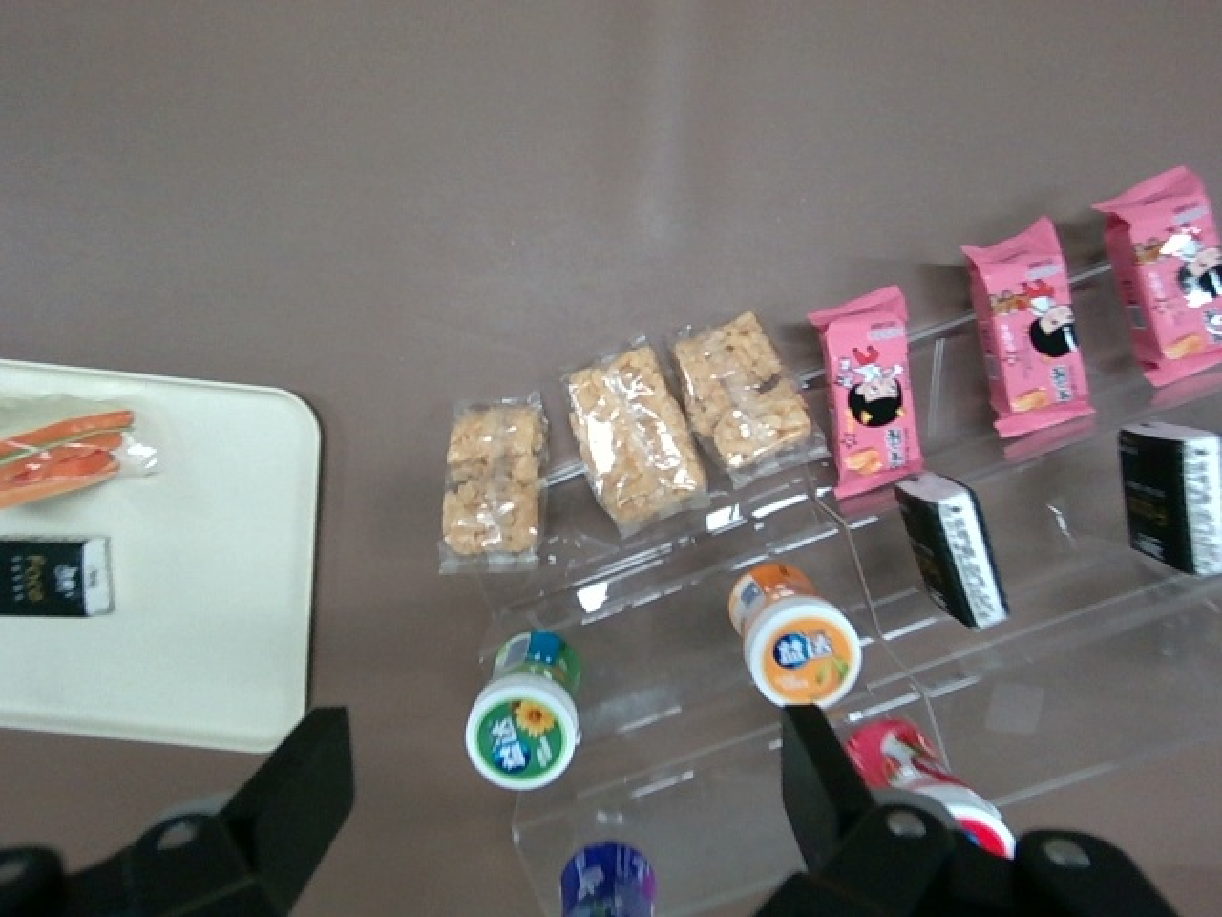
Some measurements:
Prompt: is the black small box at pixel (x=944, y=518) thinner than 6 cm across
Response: yes

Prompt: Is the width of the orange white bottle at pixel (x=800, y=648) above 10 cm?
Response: no

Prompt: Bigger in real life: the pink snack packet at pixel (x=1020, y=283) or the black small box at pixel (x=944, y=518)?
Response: the pink snack packet

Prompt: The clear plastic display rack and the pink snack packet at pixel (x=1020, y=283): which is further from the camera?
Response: the clear plastic display rack

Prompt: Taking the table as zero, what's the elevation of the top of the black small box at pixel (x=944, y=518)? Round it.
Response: 14 cm

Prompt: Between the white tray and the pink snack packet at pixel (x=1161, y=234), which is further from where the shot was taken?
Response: the white tray

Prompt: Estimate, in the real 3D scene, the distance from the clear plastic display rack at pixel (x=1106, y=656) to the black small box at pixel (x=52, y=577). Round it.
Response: 74 cm

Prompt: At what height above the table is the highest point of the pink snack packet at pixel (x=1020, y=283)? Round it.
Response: 7 cm

